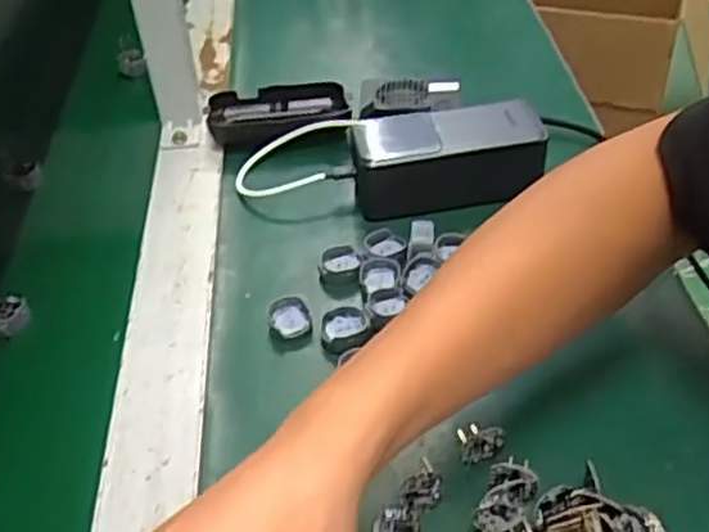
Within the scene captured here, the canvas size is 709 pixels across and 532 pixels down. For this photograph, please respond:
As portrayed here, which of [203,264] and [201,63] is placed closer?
[203,264]

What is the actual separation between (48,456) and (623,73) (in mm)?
1365

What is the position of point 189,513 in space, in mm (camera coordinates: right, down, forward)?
(-60, 91, 298)

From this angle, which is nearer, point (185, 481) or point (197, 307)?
point (185, 481)

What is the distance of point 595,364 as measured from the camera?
1.476 ft

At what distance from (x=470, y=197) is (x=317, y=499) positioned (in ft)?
1.00

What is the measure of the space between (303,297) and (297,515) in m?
0.23

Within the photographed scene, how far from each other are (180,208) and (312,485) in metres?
0.32

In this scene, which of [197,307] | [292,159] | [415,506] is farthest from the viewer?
[292,159]

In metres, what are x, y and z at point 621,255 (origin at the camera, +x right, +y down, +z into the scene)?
(0.121, -0.005, 0.359)

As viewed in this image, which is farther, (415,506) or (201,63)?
(201,63)

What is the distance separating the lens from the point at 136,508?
40.0 cm

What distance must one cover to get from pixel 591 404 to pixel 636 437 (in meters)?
0.03

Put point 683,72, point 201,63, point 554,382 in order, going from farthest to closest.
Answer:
point 683,72, point 201,63, point 554,382

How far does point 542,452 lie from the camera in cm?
40.6

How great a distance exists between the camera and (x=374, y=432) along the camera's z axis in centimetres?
31.0

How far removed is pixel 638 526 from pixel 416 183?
0.27 m

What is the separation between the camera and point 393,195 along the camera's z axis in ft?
1.78

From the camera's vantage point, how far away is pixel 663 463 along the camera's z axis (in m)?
0.40

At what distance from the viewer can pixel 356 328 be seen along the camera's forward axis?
1.550ft

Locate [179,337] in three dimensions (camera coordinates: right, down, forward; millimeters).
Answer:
(-104, 42, 483)

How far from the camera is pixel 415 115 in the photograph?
0.55m

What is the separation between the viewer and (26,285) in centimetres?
52.6
